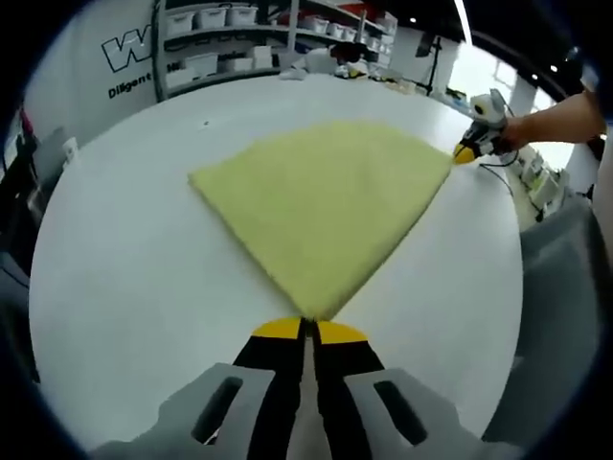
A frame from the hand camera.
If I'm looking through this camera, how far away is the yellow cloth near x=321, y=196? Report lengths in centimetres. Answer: Measured from the camera, the yellow cloth near x=321, y=196 is 20.0 centimetres away.
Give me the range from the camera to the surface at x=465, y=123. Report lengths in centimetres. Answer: The surface at x=465, y=123 is at a depth of 80.0 centimetres.
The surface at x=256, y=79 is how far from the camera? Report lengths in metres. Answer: In this image, the depth of the surface at x=256, y=79 is roughly 0.789 metres.
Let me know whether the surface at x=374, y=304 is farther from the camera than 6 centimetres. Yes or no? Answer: yes
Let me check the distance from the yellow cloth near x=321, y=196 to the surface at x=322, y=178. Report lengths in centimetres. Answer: The distance of the yellow cloth near x=321, y=196 from the surface at x=322, y=178 is about 3.2 centimetres.
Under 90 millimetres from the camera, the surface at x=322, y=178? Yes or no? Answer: no
